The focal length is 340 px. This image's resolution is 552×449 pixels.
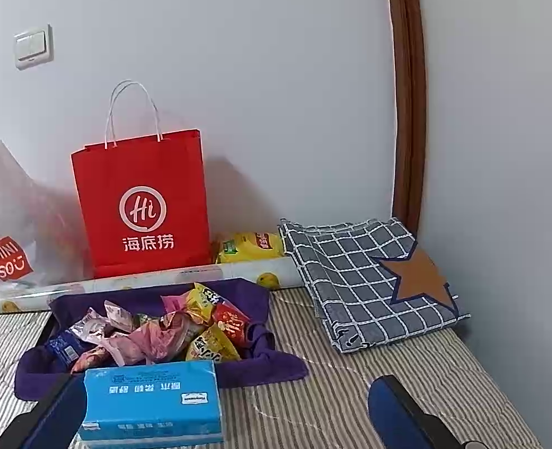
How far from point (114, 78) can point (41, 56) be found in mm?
177

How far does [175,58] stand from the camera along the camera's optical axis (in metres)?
0.610

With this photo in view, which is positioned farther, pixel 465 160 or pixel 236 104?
pixel 236 104

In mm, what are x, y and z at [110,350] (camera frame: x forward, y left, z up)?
(390, 217, -162)

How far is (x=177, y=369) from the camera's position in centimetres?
33.9

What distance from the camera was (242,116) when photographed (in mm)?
682

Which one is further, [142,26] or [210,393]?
[142,26]

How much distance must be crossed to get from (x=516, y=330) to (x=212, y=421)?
0.513 meters

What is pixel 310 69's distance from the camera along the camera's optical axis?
67.8 cm

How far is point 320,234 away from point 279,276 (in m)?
0.135

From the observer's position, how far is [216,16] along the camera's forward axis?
0.598 m

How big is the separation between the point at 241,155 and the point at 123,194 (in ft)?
0.863

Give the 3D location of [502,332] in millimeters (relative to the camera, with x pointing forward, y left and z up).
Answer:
(494, -417, -169)

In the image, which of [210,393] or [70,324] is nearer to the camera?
[210,393]

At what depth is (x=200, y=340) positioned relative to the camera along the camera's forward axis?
39.1 cm

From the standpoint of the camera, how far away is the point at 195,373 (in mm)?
336

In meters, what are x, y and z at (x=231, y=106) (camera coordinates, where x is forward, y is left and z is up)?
(0.669, 0.084, 0.244)

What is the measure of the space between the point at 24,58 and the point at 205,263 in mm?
594

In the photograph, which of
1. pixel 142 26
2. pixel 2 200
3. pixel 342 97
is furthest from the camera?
pixel 342 97

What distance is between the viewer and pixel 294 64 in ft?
2.191

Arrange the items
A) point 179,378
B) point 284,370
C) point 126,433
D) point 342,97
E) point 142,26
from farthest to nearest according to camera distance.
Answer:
point 342,97, point 142,26, point 284,370, point 179,378, point 126,433

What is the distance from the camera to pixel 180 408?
0.288 meters

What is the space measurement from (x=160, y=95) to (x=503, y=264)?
711 millimetres
